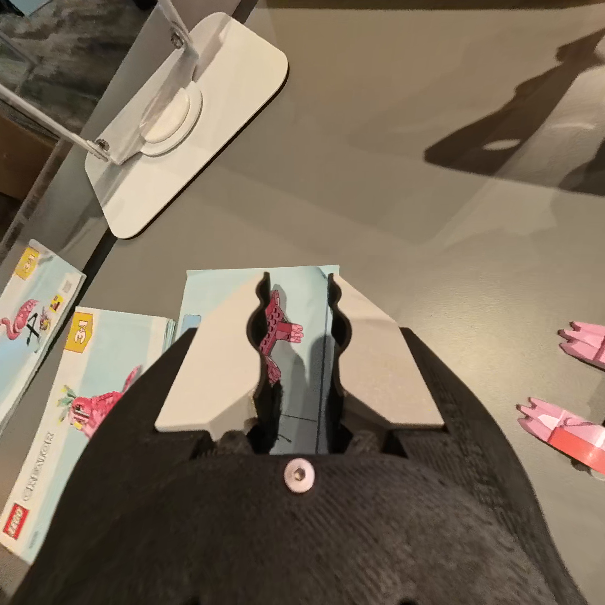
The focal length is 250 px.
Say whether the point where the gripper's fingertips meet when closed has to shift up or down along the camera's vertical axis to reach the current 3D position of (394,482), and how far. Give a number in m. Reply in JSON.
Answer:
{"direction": "down", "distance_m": 0.050}

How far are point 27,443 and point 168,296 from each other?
19.2cm

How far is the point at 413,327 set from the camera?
0.465ft

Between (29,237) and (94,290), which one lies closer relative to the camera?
(94,290)

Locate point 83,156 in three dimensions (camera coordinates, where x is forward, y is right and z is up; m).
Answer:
(0.308, -0.266, 0.177)

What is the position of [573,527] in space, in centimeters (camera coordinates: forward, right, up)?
(10.5, 11.2, -9.3)

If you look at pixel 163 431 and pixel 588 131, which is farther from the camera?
pixel 588 131

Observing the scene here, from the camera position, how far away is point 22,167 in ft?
5.918

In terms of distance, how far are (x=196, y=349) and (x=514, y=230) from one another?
16.5 centimetres

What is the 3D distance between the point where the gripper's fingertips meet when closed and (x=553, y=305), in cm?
12.6

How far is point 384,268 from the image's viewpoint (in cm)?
15.4

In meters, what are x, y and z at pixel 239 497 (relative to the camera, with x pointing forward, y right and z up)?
(0.047, -0.012, -0.036)

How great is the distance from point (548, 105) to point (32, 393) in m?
0.454

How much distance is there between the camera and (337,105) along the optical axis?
19.2 centimetres

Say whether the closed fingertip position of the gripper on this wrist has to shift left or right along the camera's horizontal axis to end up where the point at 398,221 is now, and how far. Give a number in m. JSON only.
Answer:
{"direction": "right", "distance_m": 0.059}

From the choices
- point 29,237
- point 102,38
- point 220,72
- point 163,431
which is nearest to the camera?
point 163,431

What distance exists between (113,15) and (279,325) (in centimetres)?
324.9

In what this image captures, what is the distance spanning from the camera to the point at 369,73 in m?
0.188

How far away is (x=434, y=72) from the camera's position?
6.68 inches

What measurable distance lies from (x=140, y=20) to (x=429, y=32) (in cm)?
274.5

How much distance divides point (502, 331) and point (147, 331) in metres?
0.241

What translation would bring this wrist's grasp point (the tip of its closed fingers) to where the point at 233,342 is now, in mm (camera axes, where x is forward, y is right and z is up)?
(-65, -24, -29)

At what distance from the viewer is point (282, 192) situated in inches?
7.59

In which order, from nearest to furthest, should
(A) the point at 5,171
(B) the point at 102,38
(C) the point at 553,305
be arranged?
(C) the point at 553,305
(A) the point at 5,171
(B) the point at 102,38

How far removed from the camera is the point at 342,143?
0.601 ft

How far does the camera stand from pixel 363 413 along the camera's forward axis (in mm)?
67

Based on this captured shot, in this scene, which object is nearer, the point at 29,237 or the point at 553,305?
the point at 553,305
